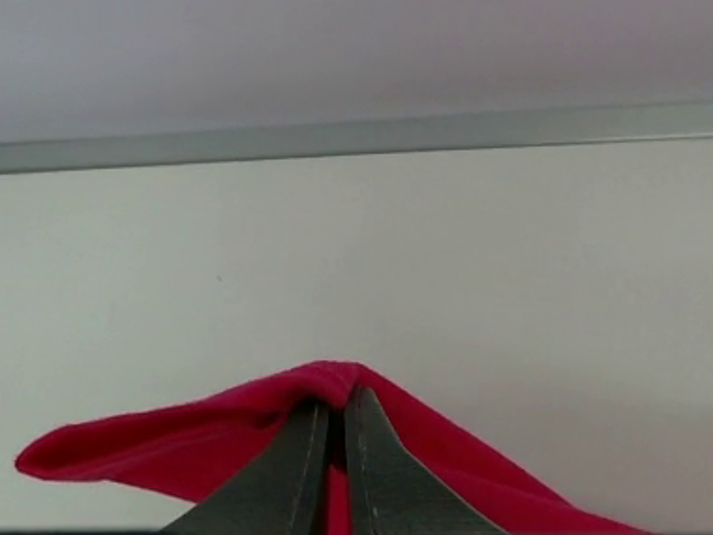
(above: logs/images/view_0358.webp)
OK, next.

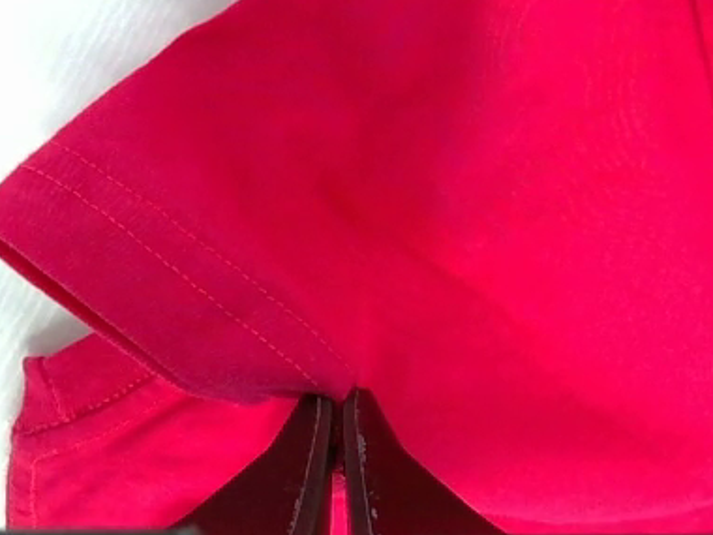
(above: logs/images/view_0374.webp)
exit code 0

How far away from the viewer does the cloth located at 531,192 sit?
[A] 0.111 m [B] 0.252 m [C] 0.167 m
[C]
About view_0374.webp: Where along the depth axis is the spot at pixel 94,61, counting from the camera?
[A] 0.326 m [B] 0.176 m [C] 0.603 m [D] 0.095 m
[B]
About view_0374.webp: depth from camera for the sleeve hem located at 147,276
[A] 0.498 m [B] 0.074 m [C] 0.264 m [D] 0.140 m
[D]
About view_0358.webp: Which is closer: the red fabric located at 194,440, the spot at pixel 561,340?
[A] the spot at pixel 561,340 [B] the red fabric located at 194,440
[B]
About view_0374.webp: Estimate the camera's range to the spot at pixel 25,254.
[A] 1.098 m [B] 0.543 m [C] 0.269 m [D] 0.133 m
[D]
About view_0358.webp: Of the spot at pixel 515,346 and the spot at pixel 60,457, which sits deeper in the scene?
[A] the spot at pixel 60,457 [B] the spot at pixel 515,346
[B]
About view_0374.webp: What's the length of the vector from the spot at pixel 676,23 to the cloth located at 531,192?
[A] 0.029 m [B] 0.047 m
[B]
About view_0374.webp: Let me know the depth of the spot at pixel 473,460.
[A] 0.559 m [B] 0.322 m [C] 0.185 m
[C]
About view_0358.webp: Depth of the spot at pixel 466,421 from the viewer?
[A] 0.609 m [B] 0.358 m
[B]
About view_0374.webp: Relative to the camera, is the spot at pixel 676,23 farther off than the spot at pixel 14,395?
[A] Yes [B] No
[B]
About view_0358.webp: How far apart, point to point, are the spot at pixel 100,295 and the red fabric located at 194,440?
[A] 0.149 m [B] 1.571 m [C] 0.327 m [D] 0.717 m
[C]
